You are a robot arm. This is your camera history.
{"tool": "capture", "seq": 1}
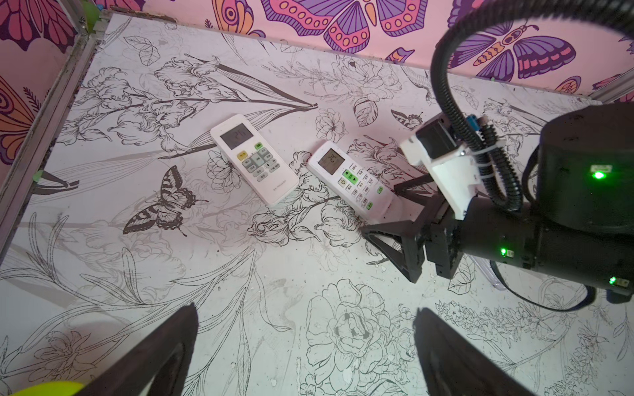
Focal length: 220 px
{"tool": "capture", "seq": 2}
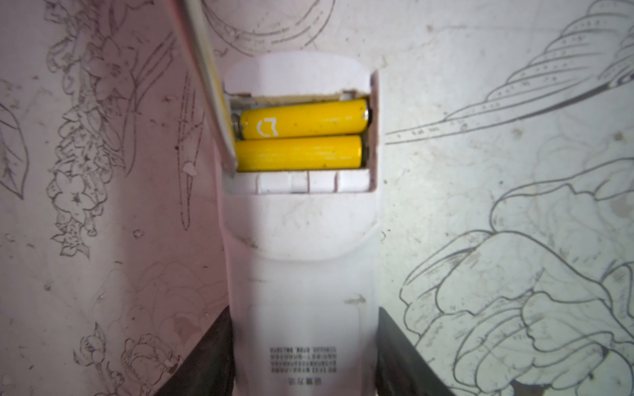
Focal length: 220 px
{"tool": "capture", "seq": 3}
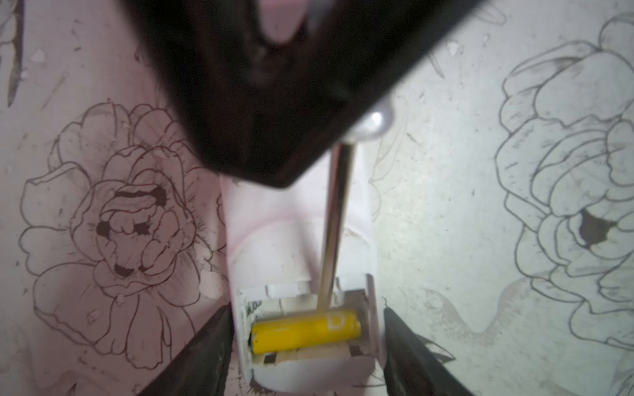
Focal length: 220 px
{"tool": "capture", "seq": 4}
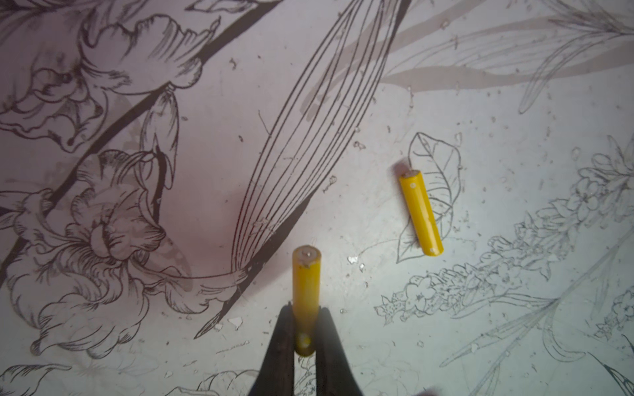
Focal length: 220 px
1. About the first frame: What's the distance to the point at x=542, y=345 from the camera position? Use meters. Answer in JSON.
{"result_m": 0.323}
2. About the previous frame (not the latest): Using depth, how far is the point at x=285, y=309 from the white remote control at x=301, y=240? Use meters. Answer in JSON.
{"result_m": 0.034}
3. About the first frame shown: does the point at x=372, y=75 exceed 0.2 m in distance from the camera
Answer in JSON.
{"result": true}
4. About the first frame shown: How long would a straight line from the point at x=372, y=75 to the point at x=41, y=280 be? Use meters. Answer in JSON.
{"result_m": 0.538}
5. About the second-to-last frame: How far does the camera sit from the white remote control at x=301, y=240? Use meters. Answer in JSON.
{"result_m": 0.080}
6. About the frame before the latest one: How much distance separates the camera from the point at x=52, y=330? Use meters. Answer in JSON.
{"result_m": 0.095}
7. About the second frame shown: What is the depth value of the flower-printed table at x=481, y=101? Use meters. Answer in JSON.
{"result_m": 0.084}
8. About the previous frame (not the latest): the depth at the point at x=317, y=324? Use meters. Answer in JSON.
{"result_m": 0.089}
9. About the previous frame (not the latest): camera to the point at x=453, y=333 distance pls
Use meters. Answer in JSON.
{"result_m": 0.104}
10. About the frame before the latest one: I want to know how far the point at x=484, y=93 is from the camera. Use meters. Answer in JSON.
{"result_m": 0.100}
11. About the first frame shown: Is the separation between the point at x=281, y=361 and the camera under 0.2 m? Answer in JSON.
{"result": false}
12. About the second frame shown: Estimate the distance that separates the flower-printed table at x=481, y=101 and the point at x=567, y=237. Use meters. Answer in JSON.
{"result_m": 0.060}
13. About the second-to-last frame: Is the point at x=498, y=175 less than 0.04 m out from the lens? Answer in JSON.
{"result": false}
